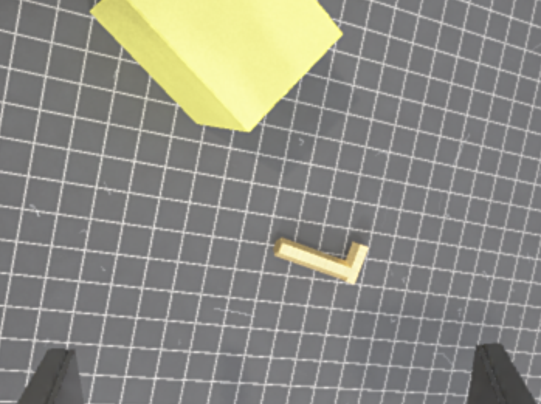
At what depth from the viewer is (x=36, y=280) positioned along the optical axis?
0.265 m

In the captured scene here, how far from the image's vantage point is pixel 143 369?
0.284 metres

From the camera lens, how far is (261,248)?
29.5cm

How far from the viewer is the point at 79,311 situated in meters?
0.272

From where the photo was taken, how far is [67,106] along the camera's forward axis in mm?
260

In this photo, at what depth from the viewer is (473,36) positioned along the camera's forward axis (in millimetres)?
318

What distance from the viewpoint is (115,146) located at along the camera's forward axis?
0.268 meters

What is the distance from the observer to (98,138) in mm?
265
